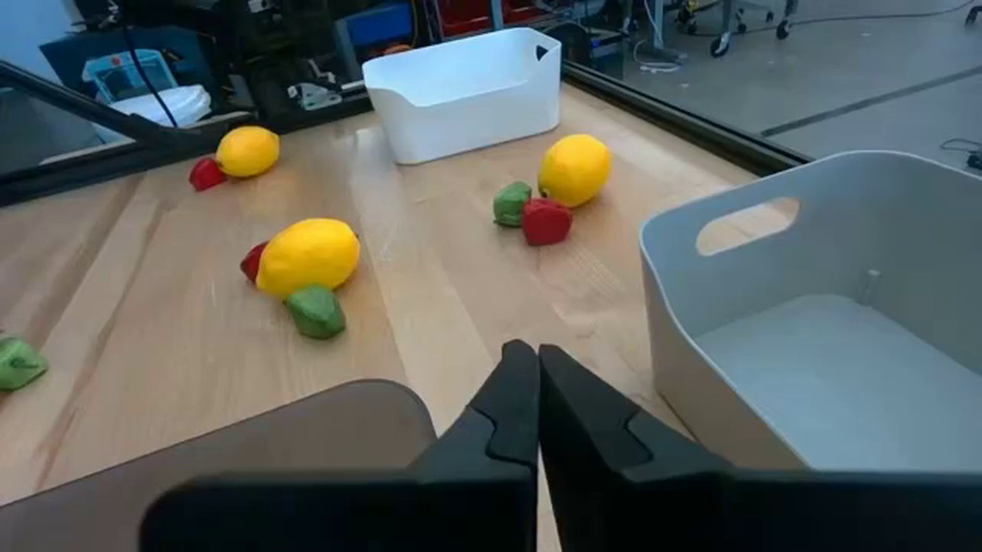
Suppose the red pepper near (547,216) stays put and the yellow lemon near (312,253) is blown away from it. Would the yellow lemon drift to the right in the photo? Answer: no
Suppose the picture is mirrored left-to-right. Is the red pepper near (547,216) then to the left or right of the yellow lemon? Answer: left
